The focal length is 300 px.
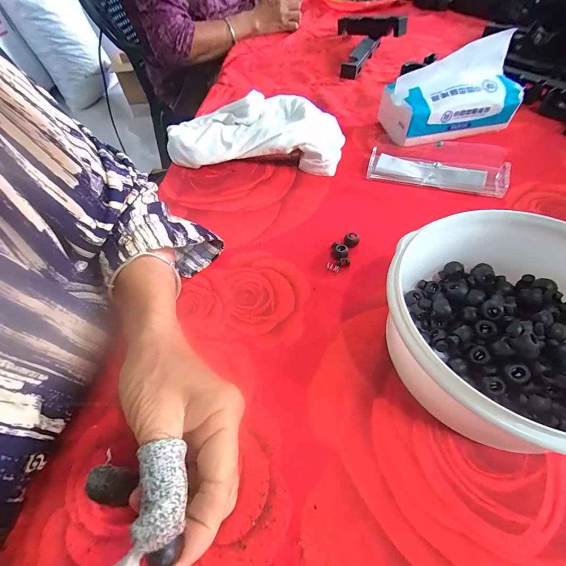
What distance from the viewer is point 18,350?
0.603 ft

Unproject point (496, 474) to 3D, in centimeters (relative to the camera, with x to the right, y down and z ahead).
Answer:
(13.5, 12.1, 19.1)

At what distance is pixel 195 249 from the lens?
31.8 cm

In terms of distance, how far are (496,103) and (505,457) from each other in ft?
1.332

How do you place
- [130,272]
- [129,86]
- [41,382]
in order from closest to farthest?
[41,382] < [130,272] < [129,86]

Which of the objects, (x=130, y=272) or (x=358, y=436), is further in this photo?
(x=130, y=272)

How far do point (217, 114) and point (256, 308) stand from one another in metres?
0.302

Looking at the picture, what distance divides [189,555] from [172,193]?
1.185 ft

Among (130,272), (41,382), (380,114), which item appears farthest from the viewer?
(380,114)

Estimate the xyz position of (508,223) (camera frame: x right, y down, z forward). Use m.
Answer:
(0.170, -0.045, 0.226)

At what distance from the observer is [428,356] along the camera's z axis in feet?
0.543

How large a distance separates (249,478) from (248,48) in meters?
0.821

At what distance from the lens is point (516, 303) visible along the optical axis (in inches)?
9.10

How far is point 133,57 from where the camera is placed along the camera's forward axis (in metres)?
0.835

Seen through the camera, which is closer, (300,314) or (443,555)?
(443,555)

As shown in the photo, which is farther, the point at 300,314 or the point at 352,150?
the point at 352,150

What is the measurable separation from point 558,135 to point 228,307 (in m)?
0.492

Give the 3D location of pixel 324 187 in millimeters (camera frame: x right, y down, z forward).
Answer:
(53, -122, 382)

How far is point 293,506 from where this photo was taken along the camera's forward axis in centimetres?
19.1

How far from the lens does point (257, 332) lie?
265 millimetres

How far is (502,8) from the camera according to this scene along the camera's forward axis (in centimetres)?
64.5

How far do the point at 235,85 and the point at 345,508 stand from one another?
0.663 meters

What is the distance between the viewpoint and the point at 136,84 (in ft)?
4.812
